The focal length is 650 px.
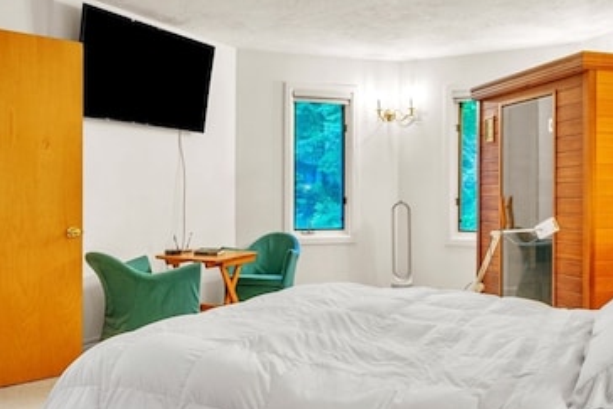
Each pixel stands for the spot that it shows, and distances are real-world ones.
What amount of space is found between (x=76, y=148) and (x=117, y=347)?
2.30 metres

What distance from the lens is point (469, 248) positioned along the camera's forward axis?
20.6 feet

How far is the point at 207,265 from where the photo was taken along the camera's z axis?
4896 mm

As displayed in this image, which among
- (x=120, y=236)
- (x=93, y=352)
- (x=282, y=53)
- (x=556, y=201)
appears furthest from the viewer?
(x=282, y=53)

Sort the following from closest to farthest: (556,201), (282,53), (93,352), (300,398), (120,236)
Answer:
(300,398)
(93,352)
(556,201)
(120,236)
(282,53)

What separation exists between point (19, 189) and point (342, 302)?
7.17 ft

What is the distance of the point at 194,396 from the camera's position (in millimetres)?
1921

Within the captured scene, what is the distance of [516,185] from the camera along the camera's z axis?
4435 mm

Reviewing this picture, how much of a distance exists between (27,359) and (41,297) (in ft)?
1.20

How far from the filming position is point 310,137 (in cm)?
649

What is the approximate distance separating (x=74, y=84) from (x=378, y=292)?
2.41m

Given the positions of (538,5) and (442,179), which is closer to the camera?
(538,5)

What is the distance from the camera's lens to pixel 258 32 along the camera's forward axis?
214 inches

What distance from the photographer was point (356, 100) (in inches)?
256

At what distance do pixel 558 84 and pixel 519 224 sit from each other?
3.35 feet

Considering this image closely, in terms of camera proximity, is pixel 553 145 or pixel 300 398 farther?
pixel 553 145

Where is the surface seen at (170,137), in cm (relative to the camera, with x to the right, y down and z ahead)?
(-111, -55, 542)

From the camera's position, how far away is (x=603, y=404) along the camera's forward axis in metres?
1.49

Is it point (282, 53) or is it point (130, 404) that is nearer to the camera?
point (130, 404)

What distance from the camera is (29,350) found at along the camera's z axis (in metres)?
3.95

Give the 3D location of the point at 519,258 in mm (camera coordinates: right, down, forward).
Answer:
(1469, 371, 4432)

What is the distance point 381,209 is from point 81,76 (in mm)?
3358

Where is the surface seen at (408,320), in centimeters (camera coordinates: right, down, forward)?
(40, 45, 254)
